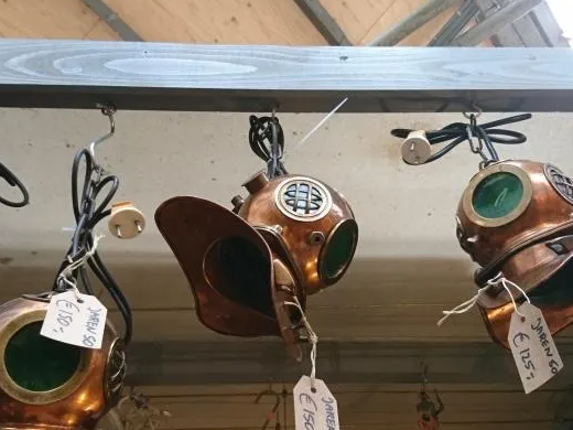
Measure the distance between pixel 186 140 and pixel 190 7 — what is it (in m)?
1.12

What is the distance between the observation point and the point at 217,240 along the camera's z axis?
125cm

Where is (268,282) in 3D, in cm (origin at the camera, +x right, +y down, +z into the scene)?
(-3, 12, 130)

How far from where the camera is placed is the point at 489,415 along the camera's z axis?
98.4 inches

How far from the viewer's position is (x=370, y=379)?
6.96 ft

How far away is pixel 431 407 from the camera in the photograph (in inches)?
82.2

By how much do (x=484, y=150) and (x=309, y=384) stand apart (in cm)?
107

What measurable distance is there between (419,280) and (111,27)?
1602 millimetres

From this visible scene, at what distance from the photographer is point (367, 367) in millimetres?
2120

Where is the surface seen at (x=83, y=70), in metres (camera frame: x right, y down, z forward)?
(-0.38, -0.27, 1.41)

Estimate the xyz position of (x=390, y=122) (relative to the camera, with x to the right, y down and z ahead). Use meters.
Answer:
(0.26, -0.23, 1.88)

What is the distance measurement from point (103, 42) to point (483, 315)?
2.90 feet

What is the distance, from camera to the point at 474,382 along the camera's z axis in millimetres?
2170

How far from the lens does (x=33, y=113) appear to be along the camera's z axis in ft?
6.08

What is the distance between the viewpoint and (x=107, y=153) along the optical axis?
6.15 feet

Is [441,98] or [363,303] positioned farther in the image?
[363,303]

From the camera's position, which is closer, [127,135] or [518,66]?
[518,66]

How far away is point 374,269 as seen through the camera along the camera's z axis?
6.54 feet

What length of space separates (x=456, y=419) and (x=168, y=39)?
1.77m

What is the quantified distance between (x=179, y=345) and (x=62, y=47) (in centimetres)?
98
